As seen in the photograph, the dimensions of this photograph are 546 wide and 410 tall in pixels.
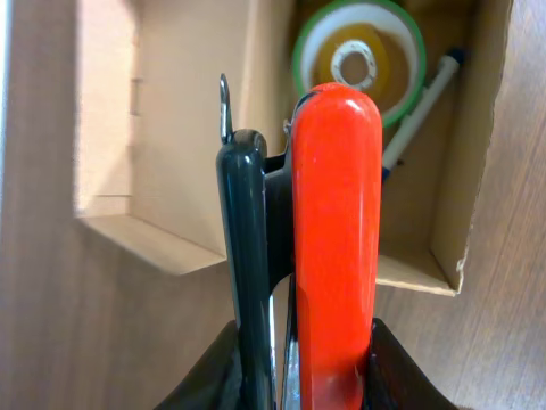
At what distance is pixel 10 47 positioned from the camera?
37.9cm

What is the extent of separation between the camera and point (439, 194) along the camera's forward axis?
0.279m

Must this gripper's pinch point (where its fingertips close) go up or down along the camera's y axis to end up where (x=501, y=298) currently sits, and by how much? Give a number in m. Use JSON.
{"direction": "down", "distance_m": 0.043}

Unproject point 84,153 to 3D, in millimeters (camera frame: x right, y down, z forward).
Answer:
(-139, -39, 289)

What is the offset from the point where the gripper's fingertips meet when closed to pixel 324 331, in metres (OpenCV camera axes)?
(0.003, -0.008, -0.020)

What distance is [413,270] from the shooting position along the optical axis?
0.229 metres

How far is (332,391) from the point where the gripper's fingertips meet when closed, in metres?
0.018

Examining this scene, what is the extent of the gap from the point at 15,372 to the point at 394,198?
0.451m

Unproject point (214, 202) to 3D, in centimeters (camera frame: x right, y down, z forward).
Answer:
(-3.7, -0.2, 24.4)

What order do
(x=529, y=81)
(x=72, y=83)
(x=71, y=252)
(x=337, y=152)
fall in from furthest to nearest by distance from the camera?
(x=71, y=252), (x=72, y=83), (x=529, y=81), (x=337, y=152)

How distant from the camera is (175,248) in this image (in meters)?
0.258

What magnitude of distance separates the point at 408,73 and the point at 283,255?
0.735ft

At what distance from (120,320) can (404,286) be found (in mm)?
302

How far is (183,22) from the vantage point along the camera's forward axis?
247mm

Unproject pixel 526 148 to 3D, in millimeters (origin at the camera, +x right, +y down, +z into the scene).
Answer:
(194, -43, 264)

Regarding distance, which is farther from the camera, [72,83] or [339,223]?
[72,83]

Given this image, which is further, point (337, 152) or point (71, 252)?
point (71, 252)

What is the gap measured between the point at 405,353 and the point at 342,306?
0.015m

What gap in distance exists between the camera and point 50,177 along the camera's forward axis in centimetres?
38.6

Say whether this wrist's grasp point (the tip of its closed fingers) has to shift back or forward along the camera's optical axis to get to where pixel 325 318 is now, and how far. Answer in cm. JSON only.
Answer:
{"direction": "back", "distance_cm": 2.1}

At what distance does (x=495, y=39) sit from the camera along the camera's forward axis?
19.8cm

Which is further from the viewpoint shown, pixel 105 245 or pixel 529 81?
pixel 105 245

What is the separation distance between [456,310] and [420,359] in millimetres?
54

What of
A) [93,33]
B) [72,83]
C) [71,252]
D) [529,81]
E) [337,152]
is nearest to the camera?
[337,152]

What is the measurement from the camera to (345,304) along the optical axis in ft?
0.235

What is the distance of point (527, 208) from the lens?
0.270 metres
